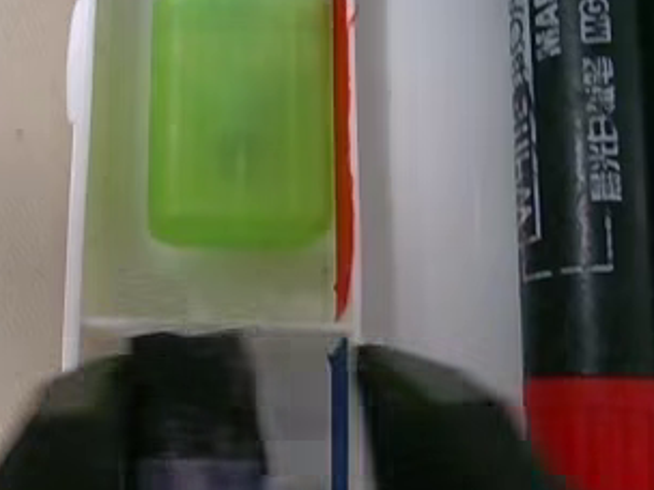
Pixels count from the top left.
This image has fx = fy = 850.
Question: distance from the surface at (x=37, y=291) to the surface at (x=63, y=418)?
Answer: ~0.050 metres

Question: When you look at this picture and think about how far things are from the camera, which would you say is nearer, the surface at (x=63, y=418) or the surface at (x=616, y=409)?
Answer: the surface at (x=63, y=418)

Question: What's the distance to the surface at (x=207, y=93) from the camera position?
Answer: ~0.115 metres

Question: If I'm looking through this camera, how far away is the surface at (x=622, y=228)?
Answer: ~0.112 metres

